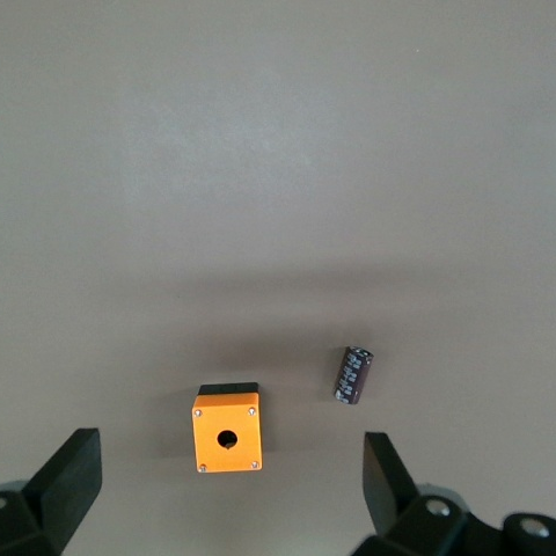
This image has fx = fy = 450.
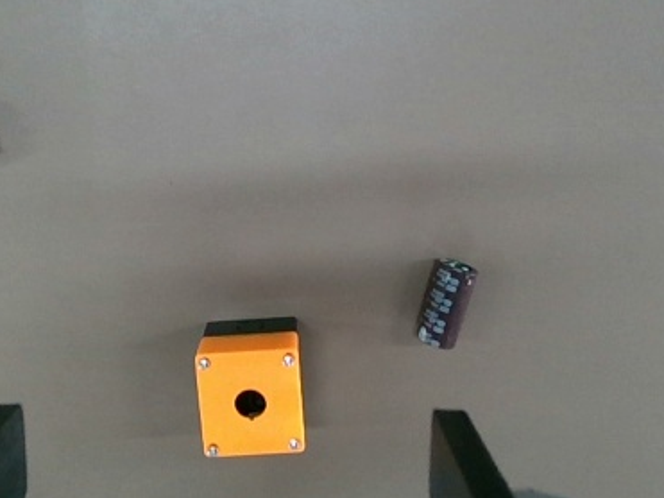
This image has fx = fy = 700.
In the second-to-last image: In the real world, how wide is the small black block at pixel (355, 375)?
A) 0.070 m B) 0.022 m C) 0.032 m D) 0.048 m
C) 0.032 m

